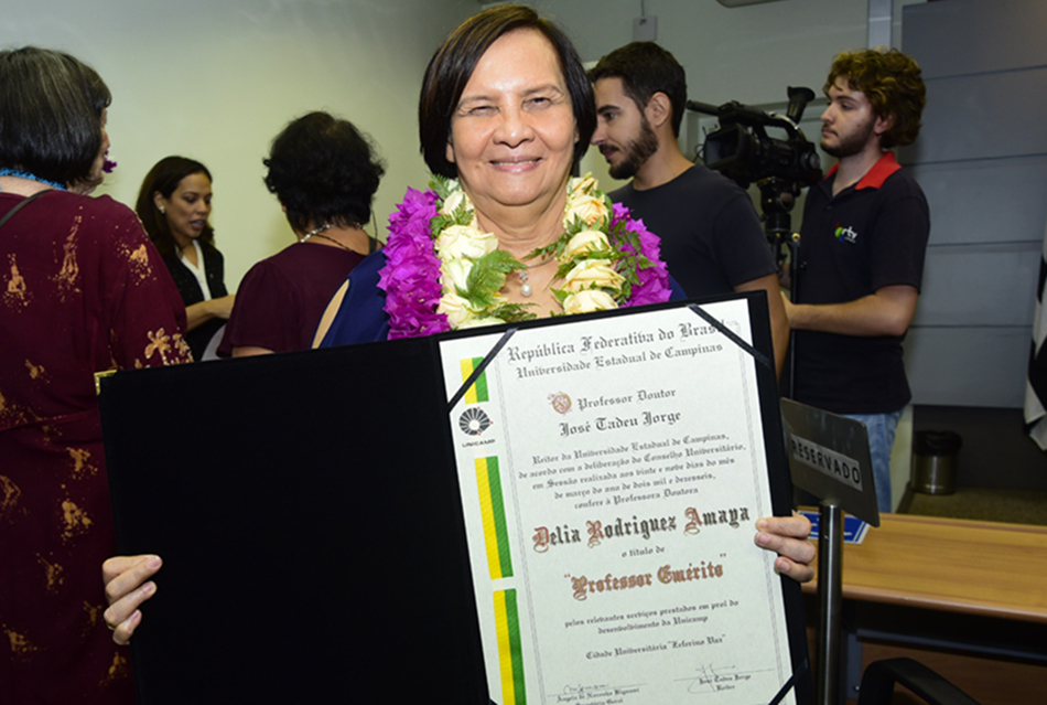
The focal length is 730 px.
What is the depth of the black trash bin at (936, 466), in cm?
413.3
